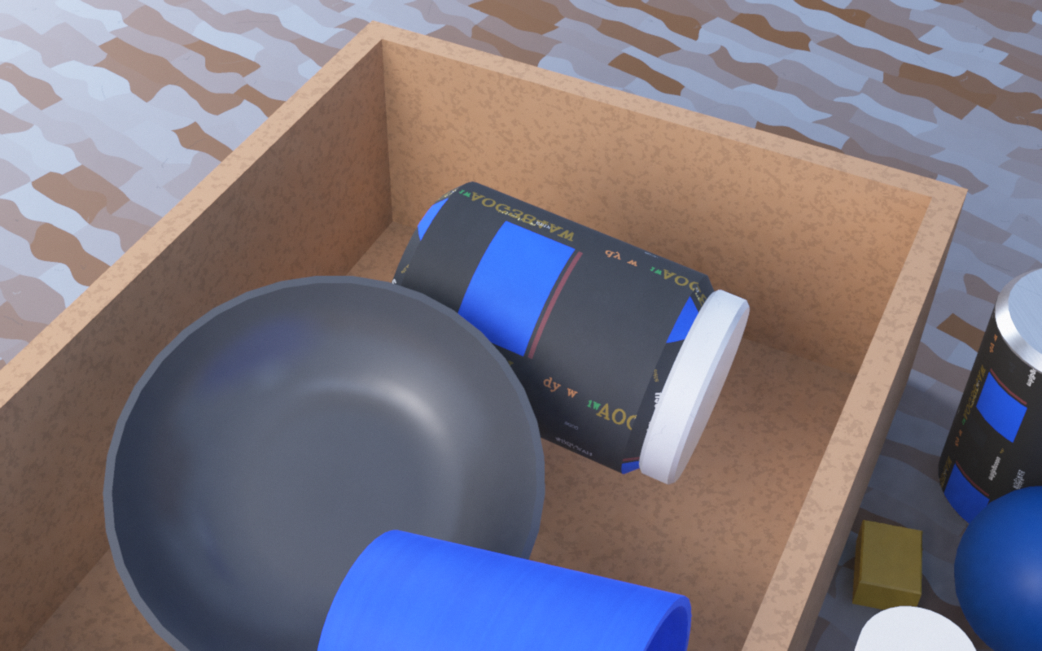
Need the camera-distance difference: pixel <548, 150> minus the block at <887, 566>. No need to be exact. Don't use digits.

Ten centimetres

Depth estimate for the bowl at <310, 456>, please. No need to be exact. Don't use digits.

Fifty-one centimetres

what is distance of the jar at <583, 325> to the camera
No need to be exact. Don't use digits.

Fifty-one centimetres

what is distance of pixel <357, 415> to the camera
No need to be exact. Don't use digits.

Fifty-two centimetres

Find the depth of pixel <742, 613>. No need to be exact. Don't use digits.

Fifty-seven centimetres

Quick one: pixel <836, 521> nearer the lens than pixel <858, 582>? Reply YES or NO.

YES

